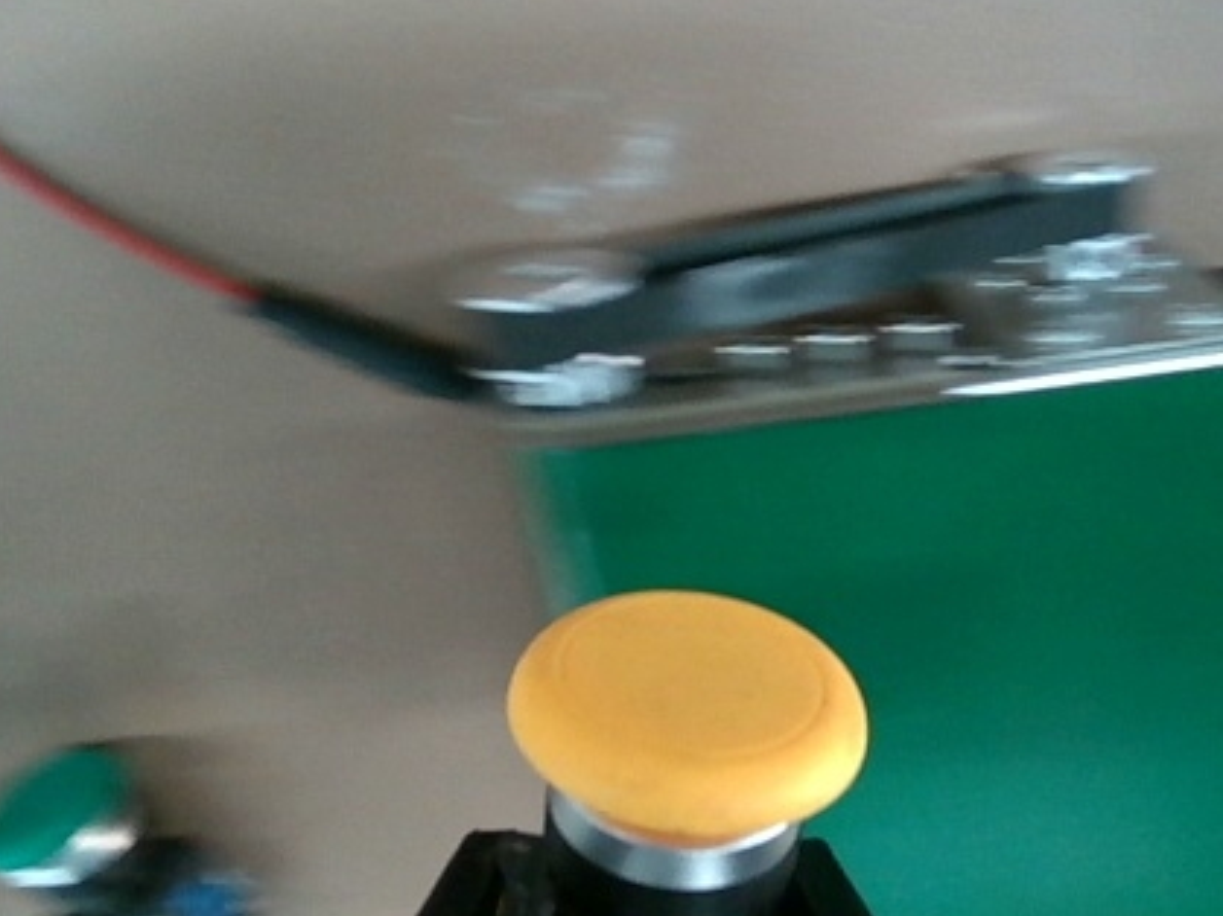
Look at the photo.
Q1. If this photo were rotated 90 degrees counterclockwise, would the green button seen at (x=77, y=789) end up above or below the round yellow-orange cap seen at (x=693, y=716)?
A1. below

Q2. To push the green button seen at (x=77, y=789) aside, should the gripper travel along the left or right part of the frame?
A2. left

